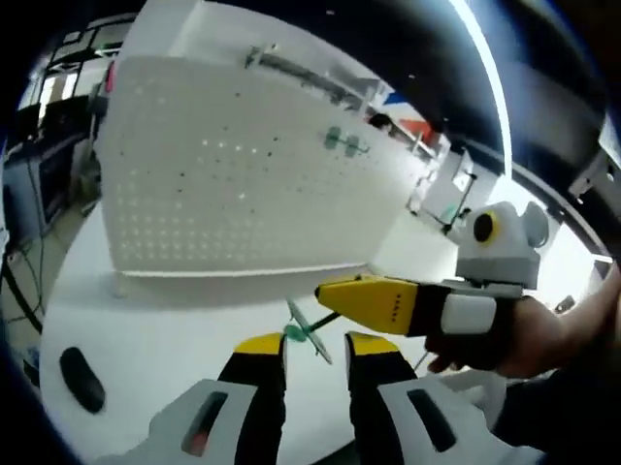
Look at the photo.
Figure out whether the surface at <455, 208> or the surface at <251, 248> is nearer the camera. Closer: the surface at <251, 248>
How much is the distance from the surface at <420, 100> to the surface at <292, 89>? About 402.9 centimeters, straight-line.
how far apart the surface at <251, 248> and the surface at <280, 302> 12.3 centimeters or so.
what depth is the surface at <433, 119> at Maybe 337.2 centimeters.
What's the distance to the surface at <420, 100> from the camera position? The camera is 284.4 centimeters from the surface at <420, 100>.
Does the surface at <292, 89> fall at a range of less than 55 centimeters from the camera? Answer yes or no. Yes
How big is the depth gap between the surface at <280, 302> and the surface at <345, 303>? Something like 30.5 centimeters.
